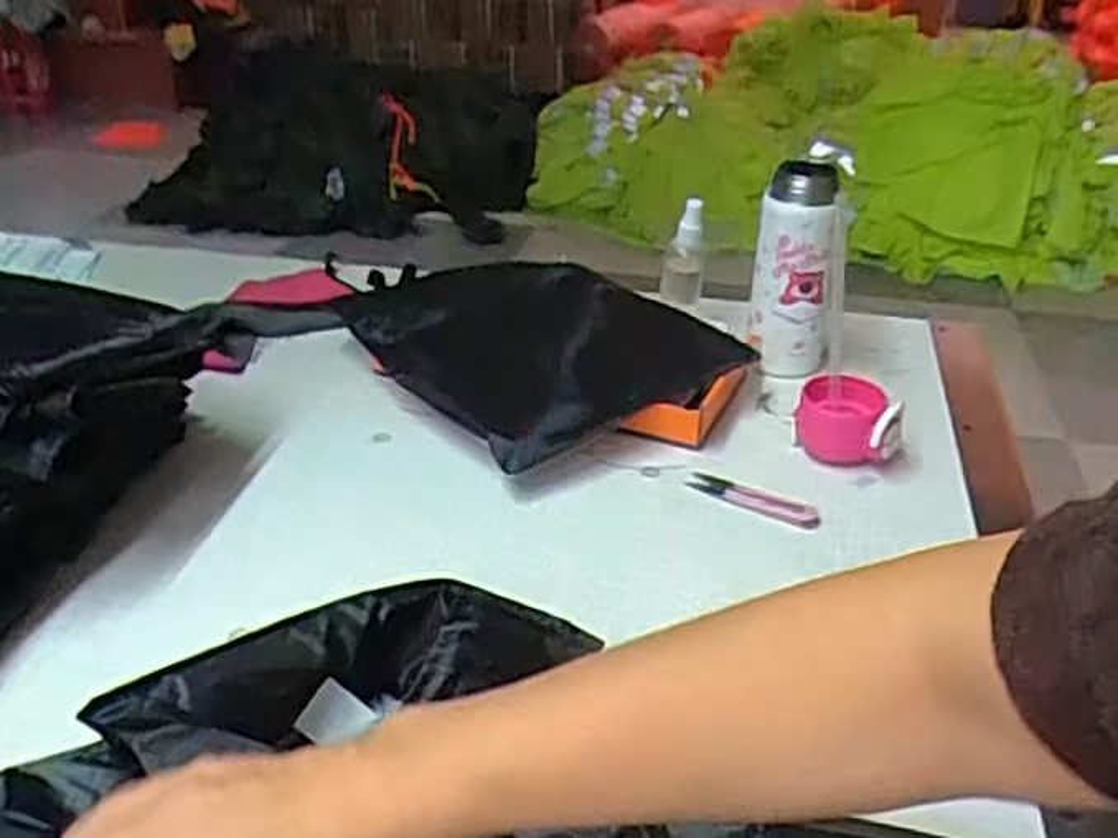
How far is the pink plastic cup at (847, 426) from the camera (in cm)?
82.3
